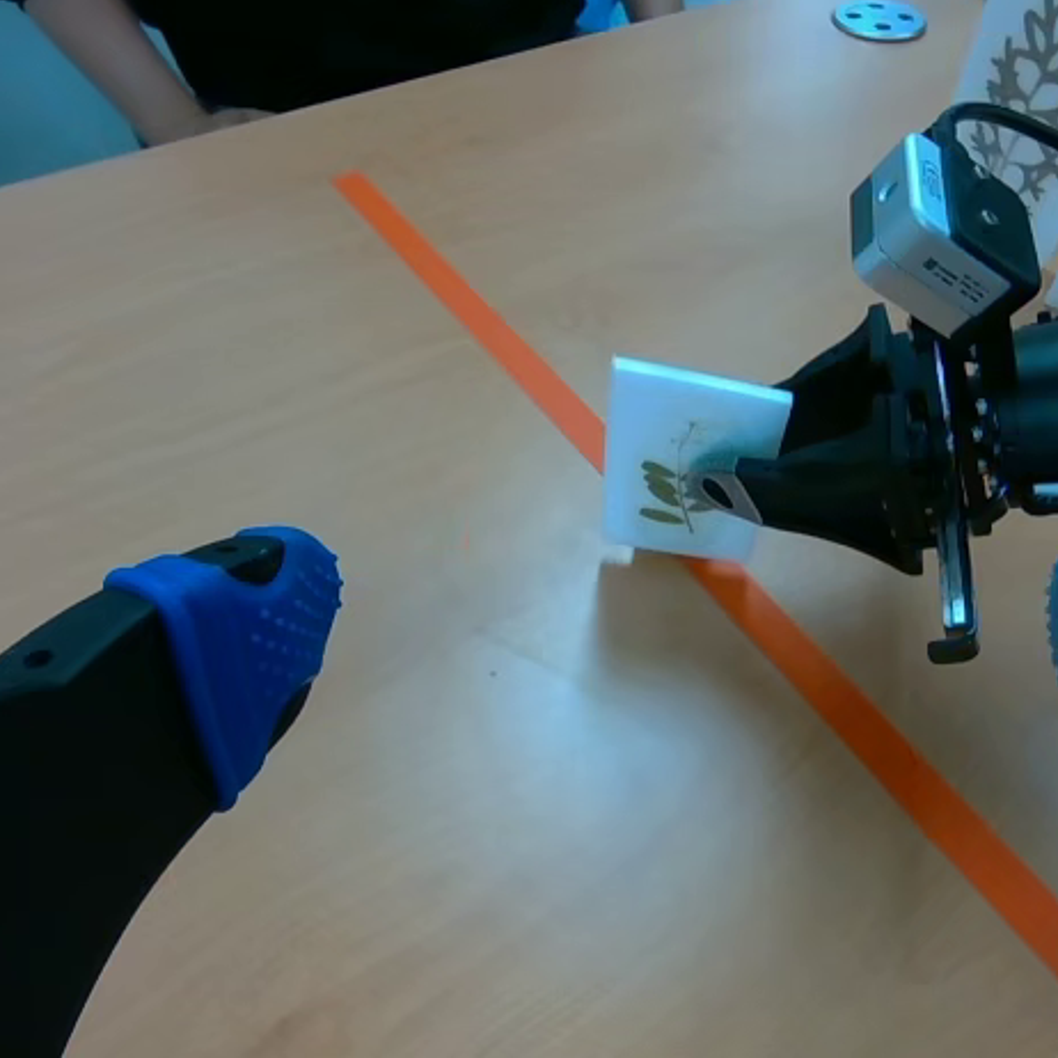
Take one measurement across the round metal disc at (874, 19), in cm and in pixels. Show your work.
True span: about 7.7 cm
Endpoints: (834, 19), (926, 19)
Apparent span = 926 - 834 = 92 px
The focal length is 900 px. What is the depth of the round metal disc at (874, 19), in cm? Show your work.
Depth = focal length * true span / apparent span = 900 * 7.7 / 92 = 75.3 cm
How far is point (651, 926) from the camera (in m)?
0.288
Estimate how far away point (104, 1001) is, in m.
0.268
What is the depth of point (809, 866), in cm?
30.2
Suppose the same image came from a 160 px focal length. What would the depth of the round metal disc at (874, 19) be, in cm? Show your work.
Depth = focal length * true span / apparent span = 160 * 7.7 / 92 = 13.4 cm
